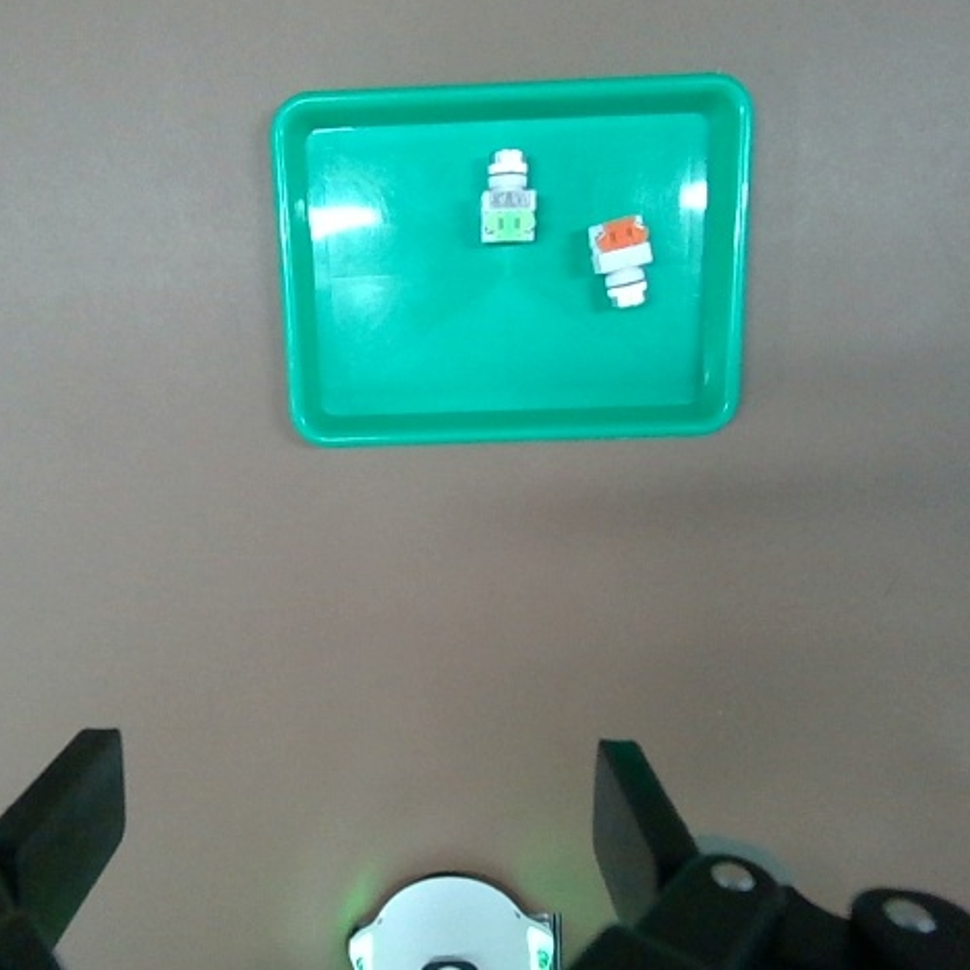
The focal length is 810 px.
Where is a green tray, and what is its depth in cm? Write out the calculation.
Position in the image: (430, 332)
Endpoints: (283, 271), (745, 252)
Size in pixels = sqrt((745 - 283)^2 + (271 - 252)^2) = 462 px
True size: about 33.5 cm
Depth = focal length * true size / size in pixels = 810 * 33.5 / 462 = 58.7 cm
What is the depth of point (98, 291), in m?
0.614
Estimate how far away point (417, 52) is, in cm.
57.2
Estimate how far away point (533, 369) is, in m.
0.622
